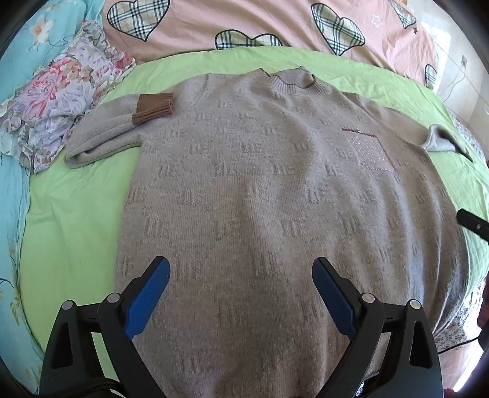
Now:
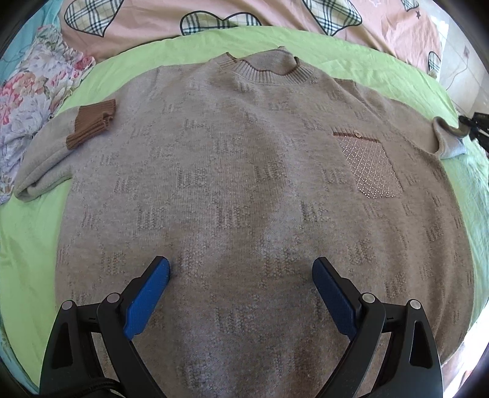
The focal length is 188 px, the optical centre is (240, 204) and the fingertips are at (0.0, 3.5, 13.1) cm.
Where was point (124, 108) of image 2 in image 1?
[183, 100]
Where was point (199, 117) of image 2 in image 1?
[249, 112]
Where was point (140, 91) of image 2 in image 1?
[194, 90]
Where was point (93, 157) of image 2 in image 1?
[162, 131]
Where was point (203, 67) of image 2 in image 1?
[244, 77]
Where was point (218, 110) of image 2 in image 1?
[261, 108]
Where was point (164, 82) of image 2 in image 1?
[214, 85]
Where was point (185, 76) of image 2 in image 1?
[229, 82]
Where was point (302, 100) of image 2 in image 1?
[319, 107]
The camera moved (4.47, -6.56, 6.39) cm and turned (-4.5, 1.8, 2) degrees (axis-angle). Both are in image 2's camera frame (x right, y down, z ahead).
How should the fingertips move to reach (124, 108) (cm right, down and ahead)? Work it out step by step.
In image 1: (183, 100)
Lens distortion: too large to triangulate
Depth by eye ≈ 19.6 cm
Right of the camera ≈ -15.9 cm
Down from the camera ≈ -13.2 cm
Offset = (right, down, depth) - fingertips = (-15.9, -13.2, 19.6) - (0.0, 3.5, 13.1) = (-15.9, -16.7, 6.5) cm
Between the fingers? no
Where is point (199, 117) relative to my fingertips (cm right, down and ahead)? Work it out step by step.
In image 1: (249, 112)
Lens distortion: too large to triangulate
Depth by eye ≈ 18.5 cm
Right of the camera ≈ -4.5 cm
Down from the camera ≈ -9.4 cm
Offset = (right, down, depth) - fingertips = (-4.5, -9.4, 18.5) - (0.0, 3.5, 13.1) = (-4.5, -12.9, 5.4) cm
Between the fingers? no
